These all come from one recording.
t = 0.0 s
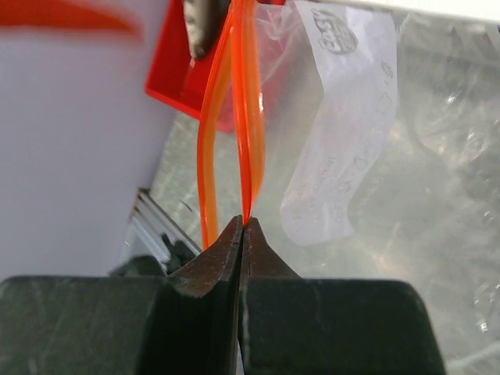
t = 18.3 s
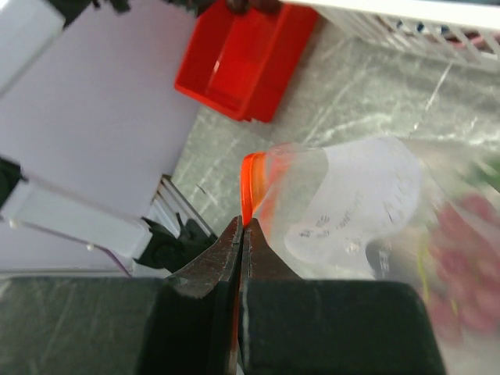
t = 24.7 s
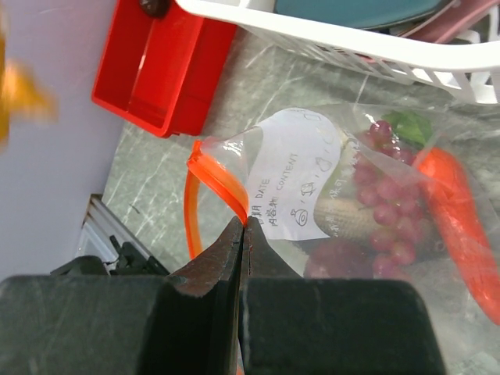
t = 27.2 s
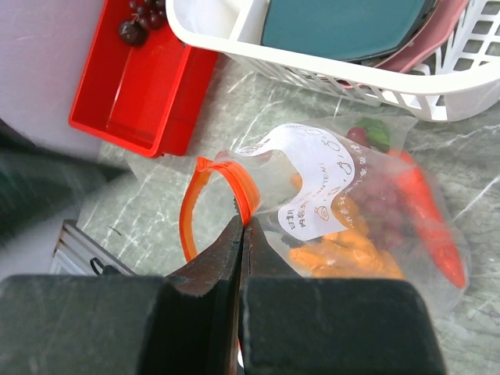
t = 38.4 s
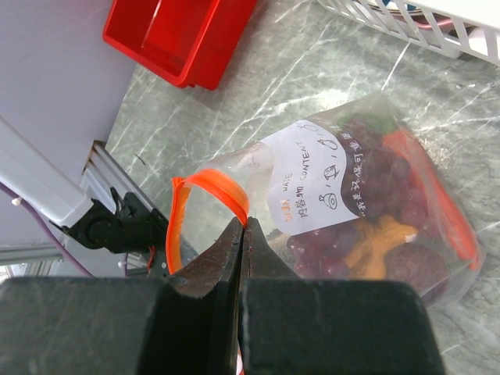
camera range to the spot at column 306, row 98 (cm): 40.0
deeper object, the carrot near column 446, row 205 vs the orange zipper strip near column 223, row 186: carrot
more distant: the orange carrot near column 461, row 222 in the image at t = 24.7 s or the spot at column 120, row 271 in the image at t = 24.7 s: spot at column 120, row 271 in the image at t = 24.7 s
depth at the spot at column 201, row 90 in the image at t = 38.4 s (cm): 52.0
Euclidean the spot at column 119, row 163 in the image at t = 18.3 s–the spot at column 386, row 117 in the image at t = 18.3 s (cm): 60.6
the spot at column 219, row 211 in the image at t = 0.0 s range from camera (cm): 53.3
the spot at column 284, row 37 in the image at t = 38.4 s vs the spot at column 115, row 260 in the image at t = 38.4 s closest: spot at column 284, row 37 in the image at t = 38.4 s
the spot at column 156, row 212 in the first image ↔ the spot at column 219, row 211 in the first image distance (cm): 20.6
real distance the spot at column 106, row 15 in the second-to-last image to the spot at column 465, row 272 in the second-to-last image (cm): 73.3
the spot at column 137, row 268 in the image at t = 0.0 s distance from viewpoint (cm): 44.9
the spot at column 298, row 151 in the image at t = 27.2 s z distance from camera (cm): 18.6
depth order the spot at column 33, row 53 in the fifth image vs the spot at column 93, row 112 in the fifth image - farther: spot at column 93, row 112 in the fifth image
